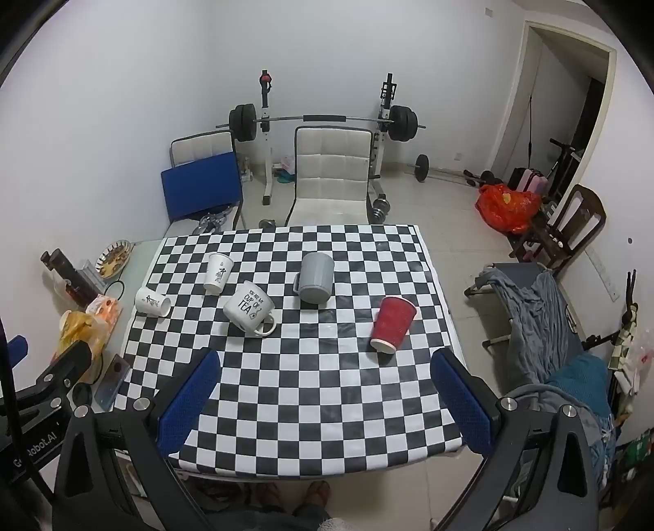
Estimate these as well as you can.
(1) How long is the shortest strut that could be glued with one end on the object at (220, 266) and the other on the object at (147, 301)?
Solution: 4.4 inches
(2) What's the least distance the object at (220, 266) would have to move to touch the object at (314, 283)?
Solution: 7.3 inches
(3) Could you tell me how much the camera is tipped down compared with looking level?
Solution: 50°
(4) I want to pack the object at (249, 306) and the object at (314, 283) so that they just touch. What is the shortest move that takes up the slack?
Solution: 2.6 inches
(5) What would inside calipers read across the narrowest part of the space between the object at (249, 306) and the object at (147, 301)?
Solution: 7.8 inches
